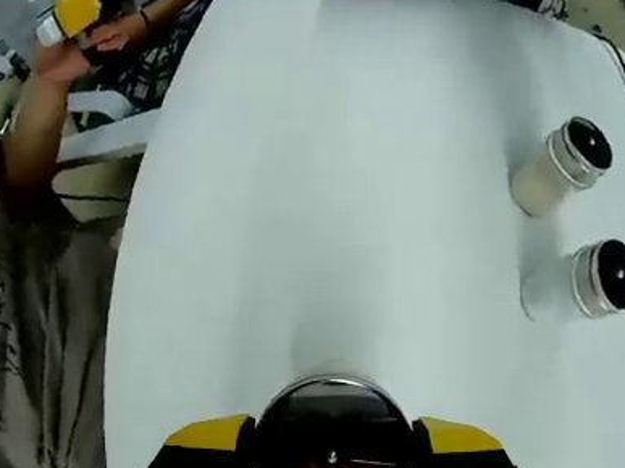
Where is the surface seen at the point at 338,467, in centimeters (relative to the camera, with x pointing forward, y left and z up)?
(8.4, -0.7, -6.9)

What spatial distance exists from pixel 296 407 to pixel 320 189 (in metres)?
0.183

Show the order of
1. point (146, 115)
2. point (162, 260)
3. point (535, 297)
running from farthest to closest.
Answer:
1. point (146, 115)
2. point (162, 260)
3. point (535, 297)

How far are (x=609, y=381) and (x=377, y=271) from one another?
0.237 meters

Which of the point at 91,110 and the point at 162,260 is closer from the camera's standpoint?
the point at 162,260

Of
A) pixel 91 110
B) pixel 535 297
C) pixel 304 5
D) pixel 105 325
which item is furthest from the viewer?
pixel 91 110

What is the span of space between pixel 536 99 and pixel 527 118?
0.131 feet

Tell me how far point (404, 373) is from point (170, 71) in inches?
27.83

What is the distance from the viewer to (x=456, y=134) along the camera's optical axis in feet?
0.891

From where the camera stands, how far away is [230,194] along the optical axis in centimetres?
26.3

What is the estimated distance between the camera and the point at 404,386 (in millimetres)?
208

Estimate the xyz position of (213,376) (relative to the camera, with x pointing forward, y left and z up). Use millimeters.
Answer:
(217, 71, -98)

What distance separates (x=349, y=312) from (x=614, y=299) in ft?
0.567

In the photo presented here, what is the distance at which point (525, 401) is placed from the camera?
195 millimetres

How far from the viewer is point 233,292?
236 mm

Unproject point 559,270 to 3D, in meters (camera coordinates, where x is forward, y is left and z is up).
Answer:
(0.176, -0.158, -0.020)

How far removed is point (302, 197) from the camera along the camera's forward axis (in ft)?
0.845

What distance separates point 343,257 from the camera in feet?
0.789

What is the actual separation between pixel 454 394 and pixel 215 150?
0.268 metres

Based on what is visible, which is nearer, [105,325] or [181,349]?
[181,349]

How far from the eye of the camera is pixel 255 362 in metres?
0.219

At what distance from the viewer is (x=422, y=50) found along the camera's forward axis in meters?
0.309

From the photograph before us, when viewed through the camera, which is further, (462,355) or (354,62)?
(354,62)
